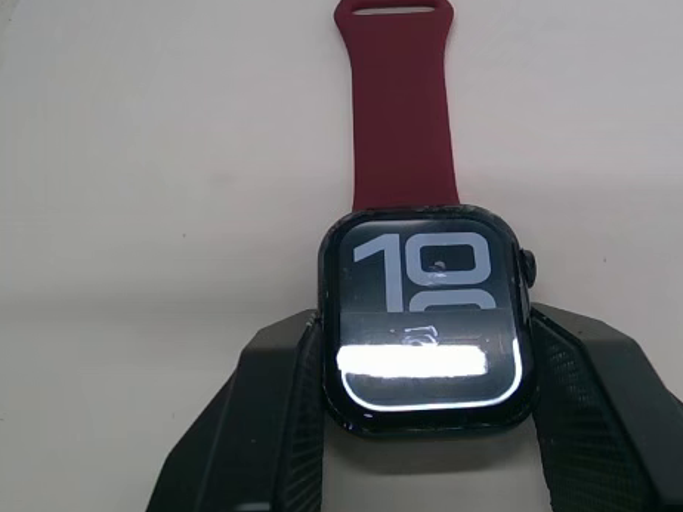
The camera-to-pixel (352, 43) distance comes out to 13.4 cm.
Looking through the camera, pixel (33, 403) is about 10.8 cm away.
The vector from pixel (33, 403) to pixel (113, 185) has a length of 4.6 cm.
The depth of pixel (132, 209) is 12.2 cm.
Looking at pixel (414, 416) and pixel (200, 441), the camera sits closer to pixel (200, 441).
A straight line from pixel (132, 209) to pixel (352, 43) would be 6.2 cm long.
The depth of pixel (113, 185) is 12.5 cm.
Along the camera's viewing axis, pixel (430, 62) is 13.0 cm out.
